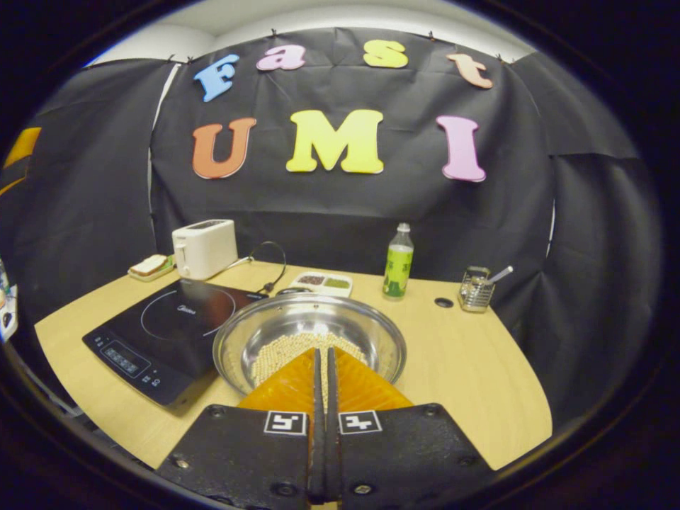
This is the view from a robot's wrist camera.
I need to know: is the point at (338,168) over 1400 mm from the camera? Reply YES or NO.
NO

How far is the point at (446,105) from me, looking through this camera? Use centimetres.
64 cm

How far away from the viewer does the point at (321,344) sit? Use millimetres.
367 mm

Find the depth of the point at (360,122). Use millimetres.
722 mm

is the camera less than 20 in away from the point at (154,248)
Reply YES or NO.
NO

